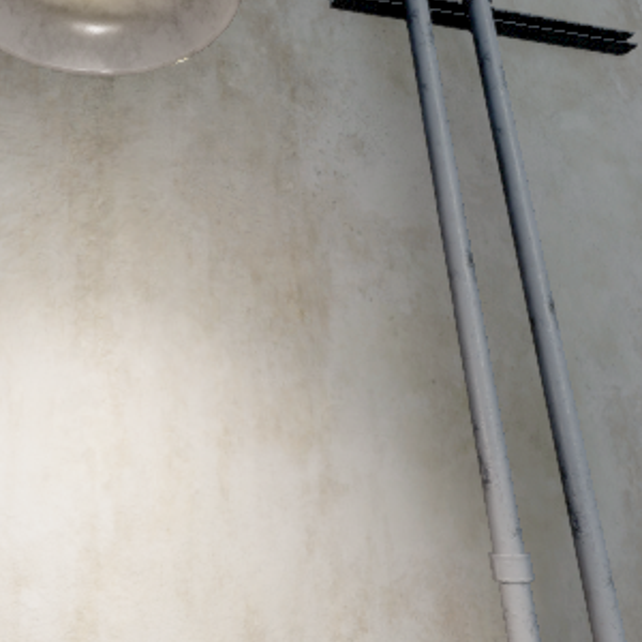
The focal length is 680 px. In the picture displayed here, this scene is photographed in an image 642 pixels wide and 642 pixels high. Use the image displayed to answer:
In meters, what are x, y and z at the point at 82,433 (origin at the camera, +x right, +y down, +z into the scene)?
(-0.46, 0.22, 1.30)

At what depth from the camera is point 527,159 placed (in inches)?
77.6

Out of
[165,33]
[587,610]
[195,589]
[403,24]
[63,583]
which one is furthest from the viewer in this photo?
[403,24]

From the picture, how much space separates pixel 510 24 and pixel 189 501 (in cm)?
157

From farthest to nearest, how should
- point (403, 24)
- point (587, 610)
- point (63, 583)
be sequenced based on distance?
point (403, 24) > point (587, 610) > point (63, 583)

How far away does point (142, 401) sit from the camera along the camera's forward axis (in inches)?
53.6

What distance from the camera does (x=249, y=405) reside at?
146 cm

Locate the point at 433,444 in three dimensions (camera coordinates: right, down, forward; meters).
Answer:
(0.23, 0.26, 1.63)

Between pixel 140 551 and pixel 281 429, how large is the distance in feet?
1.22

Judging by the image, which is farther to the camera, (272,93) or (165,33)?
(272,93)

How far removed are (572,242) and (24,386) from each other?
1.45m

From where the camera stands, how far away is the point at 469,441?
5.50 ft

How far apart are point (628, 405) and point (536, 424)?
29cm

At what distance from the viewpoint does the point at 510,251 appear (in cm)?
186

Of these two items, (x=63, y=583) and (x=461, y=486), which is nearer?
(x=63, y=583)

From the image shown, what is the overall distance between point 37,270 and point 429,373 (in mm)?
909

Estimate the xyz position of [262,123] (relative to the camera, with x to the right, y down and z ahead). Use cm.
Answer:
(-14, -49, 163)

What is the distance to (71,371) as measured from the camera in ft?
4.30

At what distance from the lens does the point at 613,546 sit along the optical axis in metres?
1.78

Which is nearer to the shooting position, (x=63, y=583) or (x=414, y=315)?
(x=63, y=583)

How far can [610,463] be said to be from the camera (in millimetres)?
1834

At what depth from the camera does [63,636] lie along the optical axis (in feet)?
3.99

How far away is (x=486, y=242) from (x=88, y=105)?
3.44 feet
